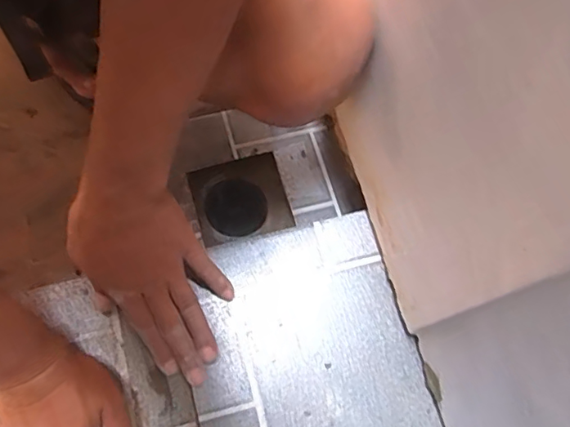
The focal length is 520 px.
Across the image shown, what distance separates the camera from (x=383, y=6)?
400 mm

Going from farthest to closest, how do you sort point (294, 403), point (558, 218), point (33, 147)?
1. point (33, 147)
2. point (294, 403)
3. point (558, 218)

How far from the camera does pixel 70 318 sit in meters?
0.48

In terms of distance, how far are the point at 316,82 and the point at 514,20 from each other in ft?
0.51

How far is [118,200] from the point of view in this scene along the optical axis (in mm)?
378

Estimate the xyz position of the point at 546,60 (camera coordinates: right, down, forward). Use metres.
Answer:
(0.122, -0.073, 0.257)

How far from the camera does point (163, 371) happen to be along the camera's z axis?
1.532 ft

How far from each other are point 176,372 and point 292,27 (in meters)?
0.31

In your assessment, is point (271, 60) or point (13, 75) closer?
point (271, 60)

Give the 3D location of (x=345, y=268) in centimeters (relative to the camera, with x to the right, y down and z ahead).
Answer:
(5.8, 5.3, 52.6)

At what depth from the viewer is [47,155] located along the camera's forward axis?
62.2 centimetres

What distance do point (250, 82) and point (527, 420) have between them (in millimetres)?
298

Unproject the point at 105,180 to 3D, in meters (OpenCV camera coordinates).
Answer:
(-0.133, -0.025, 0.373)

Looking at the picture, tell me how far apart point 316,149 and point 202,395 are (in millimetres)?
330

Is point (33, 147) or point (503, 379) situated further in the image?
point (33, 147)

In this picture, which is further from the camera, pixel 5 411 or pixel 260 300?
pixel 260 300

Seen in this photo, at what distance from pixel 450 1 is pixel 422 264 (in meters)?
0.21

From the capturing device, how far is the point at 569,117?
0.830ft

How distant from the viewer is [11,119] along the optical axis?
630 mm

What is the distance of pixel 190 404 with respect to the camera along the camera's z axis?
0.47 m

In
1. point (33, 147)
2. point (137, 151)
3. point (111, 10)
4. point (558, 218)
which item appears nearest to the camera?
point (558, 218)

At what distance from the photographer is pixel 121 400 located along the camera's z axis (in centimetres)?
42.2

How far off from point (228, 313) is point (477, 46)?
315mm
